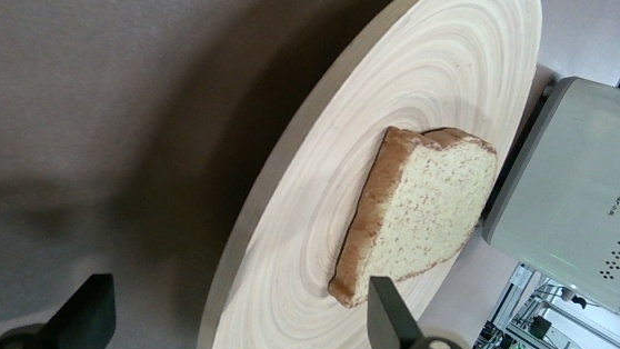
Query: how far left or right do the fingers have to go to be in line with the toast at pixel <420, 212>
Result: My estimate is 104 mm right.
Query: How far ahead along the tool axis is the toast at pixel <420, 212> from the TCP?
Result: Around 100 mm forward.
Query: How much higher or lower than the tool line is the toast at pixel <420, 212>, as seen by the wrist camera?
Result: Go 8 mm up.
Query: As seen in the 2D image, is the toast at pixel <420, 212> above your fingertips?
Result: Yes.
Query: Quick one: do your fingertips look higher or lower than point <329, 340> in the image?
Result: In the image, the fingertips appear higher than point <329, 340>.
